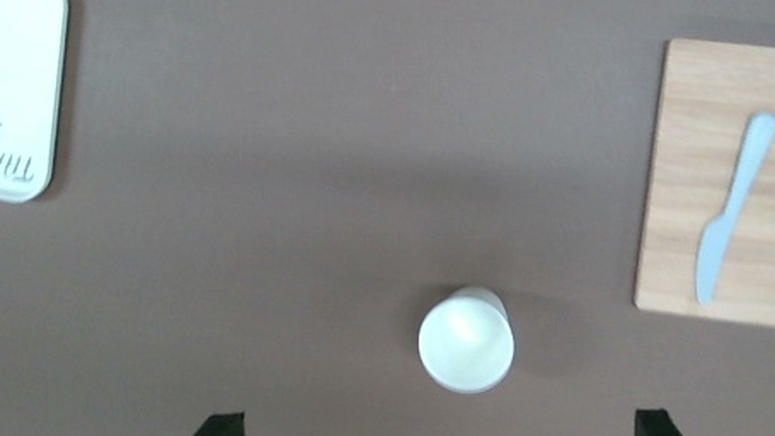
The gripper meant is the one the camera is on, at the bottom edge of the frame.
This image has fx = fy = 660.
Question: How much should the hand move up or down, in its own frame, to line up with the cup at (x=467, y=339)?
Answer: down: 11.6 cm

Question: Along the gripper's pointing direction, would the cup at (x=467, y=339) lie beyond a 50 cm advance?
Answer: no

